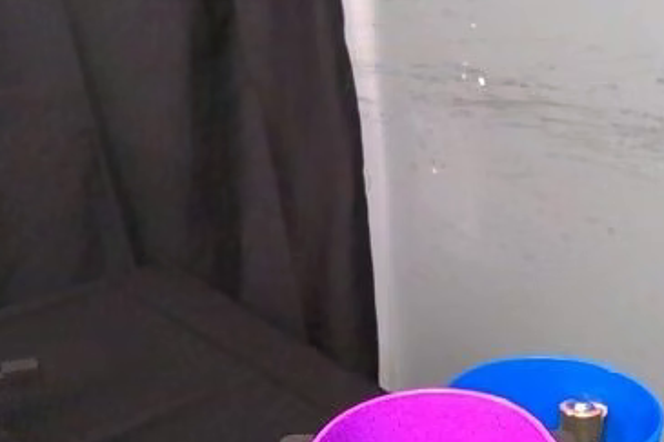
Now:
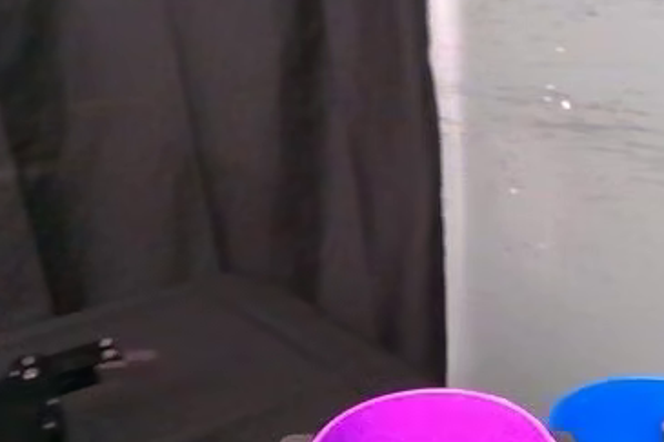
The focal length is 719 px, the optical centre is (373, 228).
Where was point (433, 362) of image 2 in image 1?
[363, 348]
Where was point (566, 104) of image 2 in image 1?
[481, 81]
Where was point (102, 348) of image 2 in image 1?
out of view
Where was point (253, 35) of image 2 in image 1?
[157, 17]
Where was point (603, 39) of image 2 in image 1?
[514, 13]
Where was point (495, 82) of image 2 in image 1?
[412, 60]
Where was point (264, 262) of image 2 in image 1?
[182, 254]
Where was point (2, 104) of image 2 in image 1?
out of view
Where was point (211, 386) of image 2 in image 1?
[119, 387]
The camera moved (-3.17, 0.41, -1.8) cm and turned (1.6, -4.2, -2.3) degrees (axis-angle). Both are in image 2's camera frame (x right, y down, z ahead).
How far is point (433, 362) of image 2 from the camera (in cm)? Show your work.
Match in image 1: (363, 348)
Lens distortion: small
Without the rotation = (363, 348) rotated by (-1.6, 4.2, 2.3) degrees = (411, 369)
Parallax in x = 411 - 433 = -22 px
Pixels from centre = 411 - 373 = 38 px
Depth = (focal length * move right - pixels from centre * move ahead) / parallax = (719 * (-3.17) - 38 * (-1.8)) / (-22) = (-2279.23 - (-68.4)) / (-22) = -2210.83 / (-22) = 100.5 cm
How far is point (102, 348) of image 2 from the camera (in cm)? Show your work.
Match in image 1: out of view, so can't triangulate
Depth ≈ 41.6 cm
